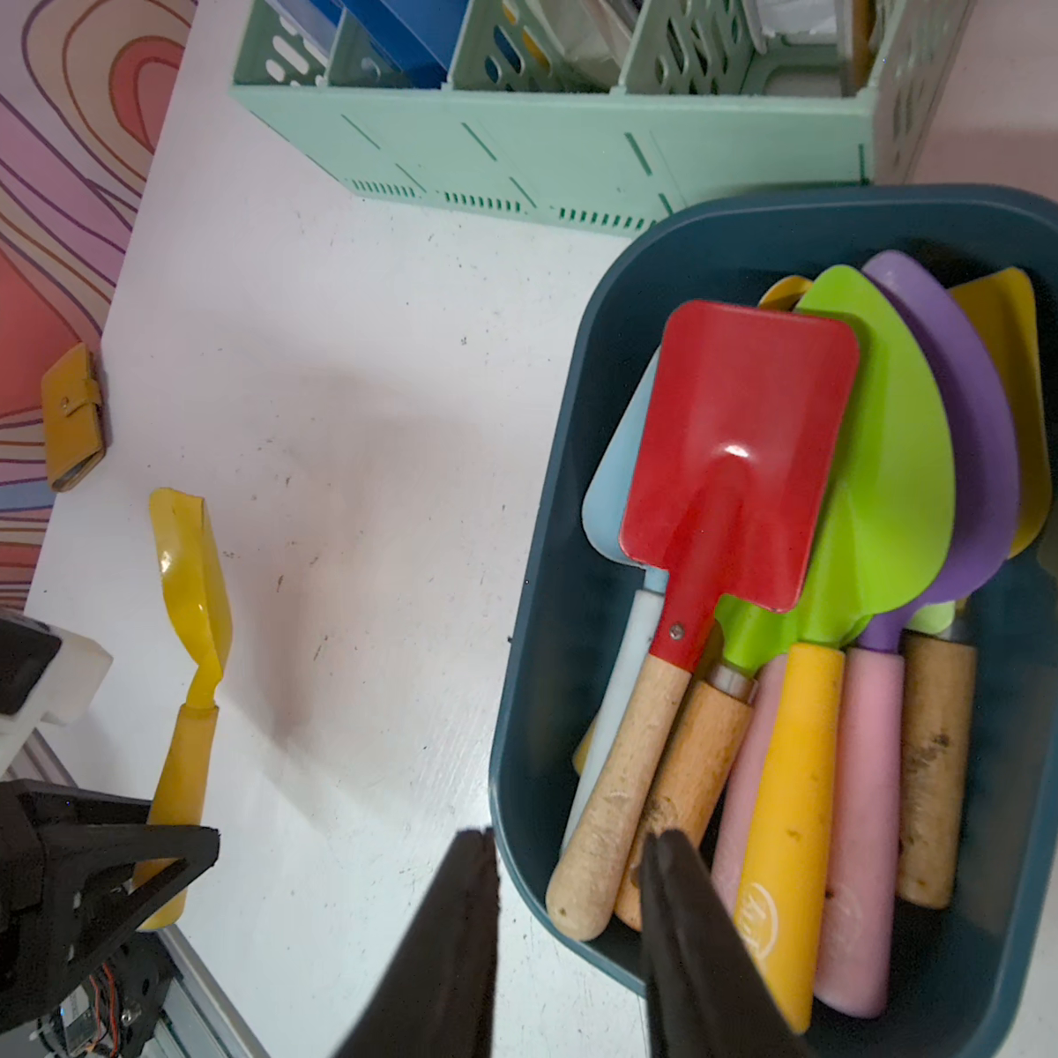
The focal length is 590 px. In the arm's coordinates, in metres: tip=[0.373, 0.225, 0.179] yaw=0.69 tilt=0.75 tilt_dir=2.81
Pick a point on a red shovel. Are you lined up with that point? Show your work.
Red shovel: pixel (753, 372)
Spot straight below the gripper: (742, 742)
Error right in the image: about 0.012 m
Error up in the image: about 0.115 m
Image right, in the arm's axes = (cos(yaw), sin(yaw)) = (cos(0.69), sin(0.69)) = (0.771, 0.637)
Image up, in the arm's axes = (-sin(yaw), cos(yaw)) = (-0.637, 0.771)
Move = error right * image right + error up * image up = 0.012 * (0.771, 0.637) + 0.115 * (-0.637, 0.771) = (-0.064, 0.096) m
Goal = tip + move = (0.373, 0.225) + (-0.064, 0.096) = (0.309, 0.321) m
Length of the move = sqrt((-0.064)^2 + 0.096^2) = 0.115 m
Lined up (within 0.02 m)? 0.115 >= 0.02, so no
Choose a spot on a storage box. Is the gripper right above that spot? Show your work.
Storage box: pixel (724, 248)
Spot straight below the gripper: (742, 742)
Error right in the image: about 0.002 m
Error up in the image: about 0.166 m
Image right, in the arm's axes = (cos(yaw), sin(yaw)) = (cos(0.69), sin(0.69)) = (0.771, 0.637)
Image up, in the arm's axes = (-sin(yaw), cos(yaw)) = (-0.637, 0.771)
Move = error right * image right + error up * image up = 0.002 * (0.771, 0.637) + 0.166 * (-0.637, 0.771) = (-0.104, 0.129) m
Goal = tip + move = (0.373, 0.225) + (-0.104, 0.129) = (0.269, 0.354) m
Length of the move = sqrt((-0.104)^2 + 0.129^2) = 0.166 m
Lined up (within 0.02 m)? 0.166 >= 0.02, so no
